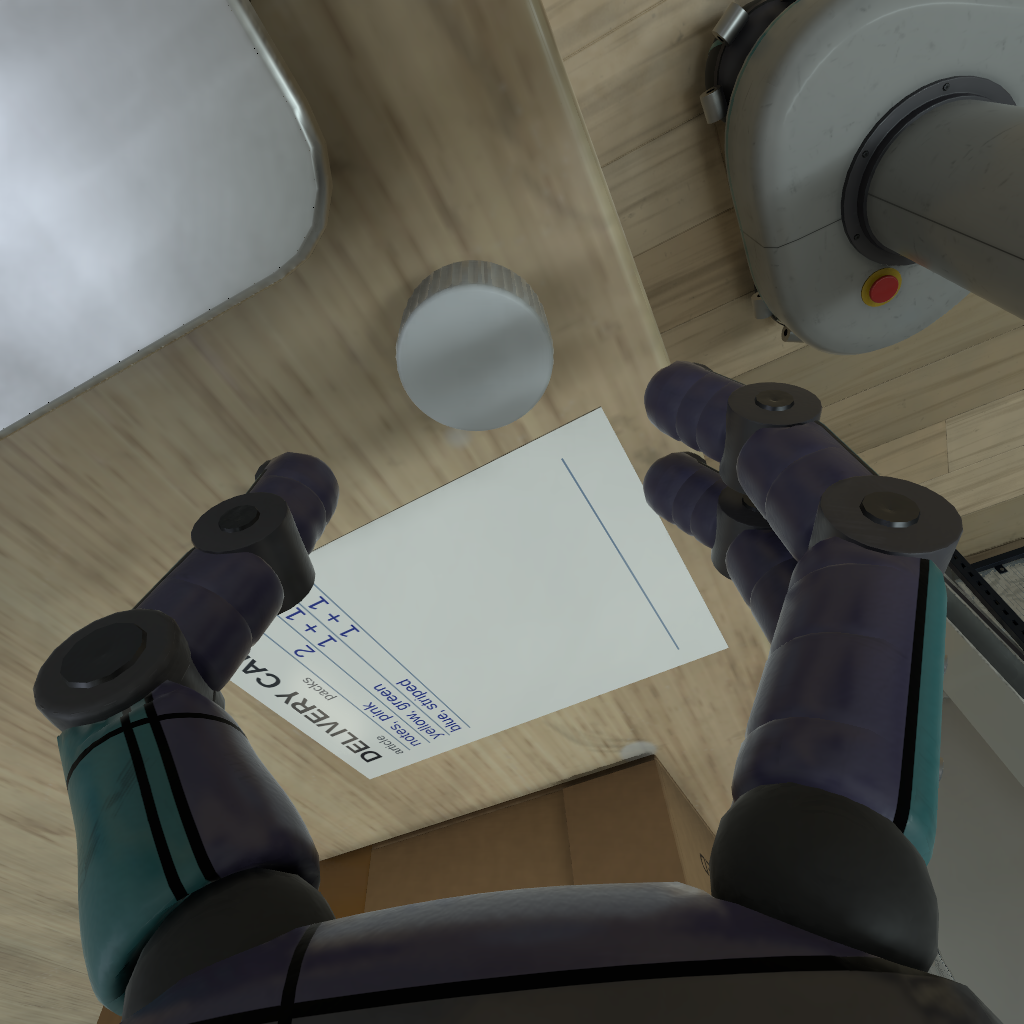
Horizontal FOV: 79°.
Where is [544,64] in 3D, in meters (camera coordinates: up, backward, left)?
(0.078, -0.109, -0.006)

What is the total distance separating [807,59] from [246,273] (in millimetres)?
744

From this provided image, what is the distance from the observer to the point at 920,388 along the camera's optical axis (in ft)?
3.797

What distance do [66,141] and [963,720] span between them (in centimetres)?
197.1

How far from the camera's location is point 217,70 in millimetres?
93

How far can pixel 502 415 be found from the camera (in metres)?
0.133

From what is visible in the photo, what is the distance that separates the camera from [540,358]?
0.125m

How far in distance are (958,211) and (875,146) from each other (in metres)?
0.168

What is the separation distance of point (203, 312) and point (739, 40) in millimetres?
865

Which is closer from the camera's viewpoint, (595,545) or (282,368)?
(282,368)

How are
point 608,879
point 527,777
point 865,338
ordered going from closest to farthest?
1. point 608,879
2. point 527,777
3. point 865,338

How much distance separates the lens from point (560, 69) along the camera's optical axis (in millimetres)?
110

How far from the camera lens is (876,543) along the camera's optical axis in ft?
0.177

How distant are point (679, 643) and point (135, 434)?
0.168 metres

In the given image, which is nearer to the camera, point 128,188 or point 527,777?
point 128,188

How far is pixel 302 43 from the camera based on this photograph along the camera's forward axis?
105 mm

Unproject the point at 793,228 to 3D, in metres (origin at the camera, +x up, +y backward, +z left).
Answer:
(0.328, -0.722, -0.326)

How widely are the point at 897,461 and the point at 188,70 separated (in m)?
1.429

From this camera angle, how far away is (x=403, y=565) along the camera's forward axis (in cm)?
17.9

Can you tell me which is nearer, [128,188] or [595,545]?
[128,188]

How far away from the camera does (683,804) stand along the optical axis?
256mm

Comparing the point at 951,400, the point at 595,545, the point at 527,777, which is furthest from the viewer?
the point at 951,400

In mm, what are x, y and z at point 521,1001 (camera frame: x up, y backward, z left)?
(-23, -29, 0)
